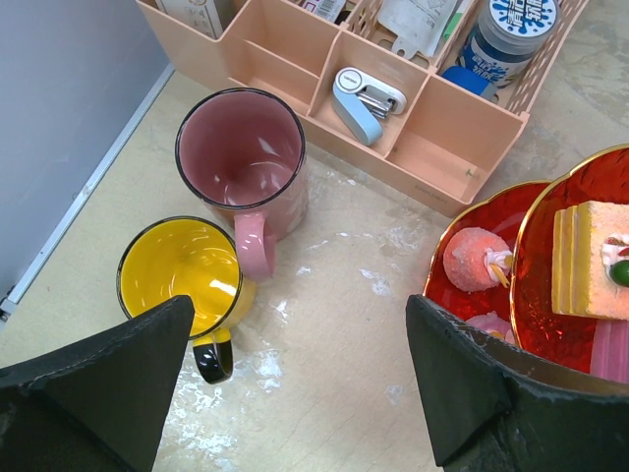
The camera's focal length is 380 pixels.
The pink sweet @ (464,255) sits twenty-one centimetres from the gripper's fingertips.
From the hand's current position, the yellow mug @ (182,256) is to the left.
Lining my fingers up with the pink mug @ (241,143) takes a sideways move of six centimetres to the left.
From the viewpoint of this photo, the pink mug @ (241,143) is thirty-two centimetres away.
